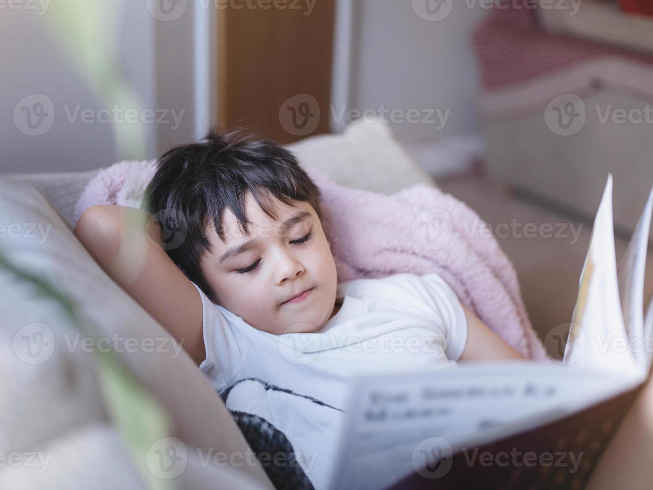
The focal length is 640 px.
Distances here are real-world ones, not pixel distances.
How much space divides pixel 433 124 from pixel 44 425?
2.46 m

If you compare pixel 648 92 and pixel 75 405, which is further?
pixel 648 92

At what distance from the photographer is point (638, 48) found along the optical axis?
1993 millimetres

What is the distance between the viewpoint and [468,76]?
271cm

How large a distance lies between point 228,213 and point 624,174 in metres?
1.67

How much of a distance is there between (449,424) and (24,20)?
4.27 ft

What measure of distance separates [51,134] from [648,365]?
1408mm

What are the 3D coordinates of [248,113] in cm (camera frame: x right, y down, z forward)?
(-24, -41, 202)

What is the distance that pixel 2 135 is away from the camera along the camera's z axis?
1402mm

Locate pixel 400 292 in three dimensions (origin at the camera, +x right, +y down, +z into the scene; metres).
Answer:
(0.11, 0.07, 0.91)

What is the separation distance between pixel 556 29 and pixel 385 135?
130 cm

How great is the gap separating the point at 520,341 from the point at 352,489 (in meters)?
0.62

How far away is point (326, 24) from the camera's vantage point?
2.12m

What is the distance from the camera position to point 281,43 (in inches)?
79.6

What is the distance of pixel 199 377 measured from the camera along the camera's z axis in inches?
20.9

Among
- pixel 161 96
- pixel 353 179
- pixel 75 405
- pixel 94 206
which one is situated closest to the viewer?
pixel 75 405

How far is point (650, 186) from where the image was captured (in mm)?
2007

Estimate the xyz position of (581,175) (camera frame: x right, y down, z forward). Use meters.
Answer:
(0.86, -0.23, 2.16)

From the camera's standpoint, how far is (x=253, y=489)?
0.45 m

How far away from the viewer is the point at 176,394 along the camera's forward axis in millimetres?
472

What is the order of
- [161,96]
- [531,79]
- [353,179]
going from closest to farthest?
[353,179], [161,96], [531,79]

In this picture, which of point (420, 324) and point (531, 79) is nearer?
point (420, 324)
